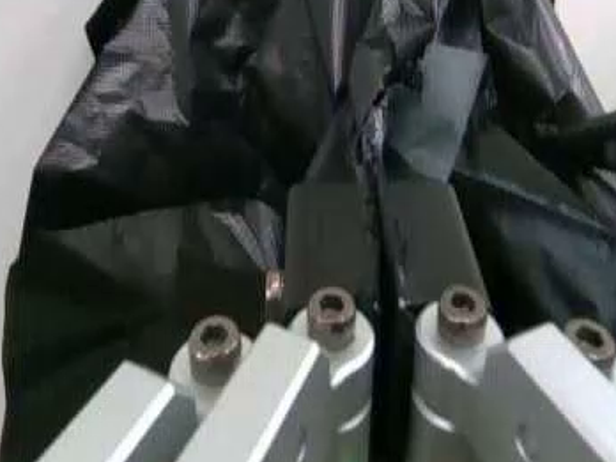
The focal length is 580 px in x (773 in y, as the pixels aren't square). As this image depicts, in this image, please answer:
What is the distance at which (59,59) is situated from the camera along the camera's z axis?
0.953ft

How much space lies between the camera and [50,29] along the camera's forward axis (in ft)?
0.932

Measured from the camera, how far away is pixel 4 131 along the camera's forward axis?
287 mm

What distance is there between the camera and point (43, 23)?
0.281 metres

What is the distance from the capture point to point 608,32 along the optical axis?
1.802ft

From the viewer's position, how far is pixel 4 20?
272 mm
